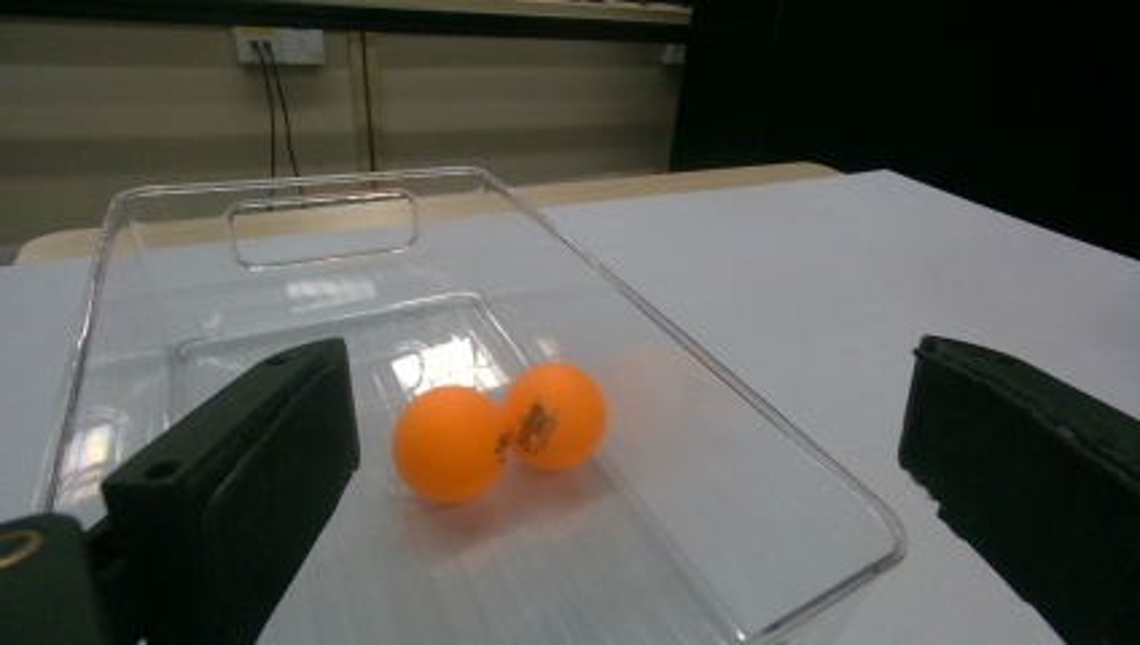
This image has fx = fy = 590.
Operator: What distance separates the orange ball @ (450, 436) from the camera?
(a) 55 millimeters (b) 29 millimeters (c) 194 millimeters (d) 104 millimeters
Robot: (c) 194 millimeters
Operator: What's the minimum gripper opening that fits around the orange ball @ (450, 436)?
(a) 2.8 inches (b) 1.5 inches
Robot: (b) 1.5 inches
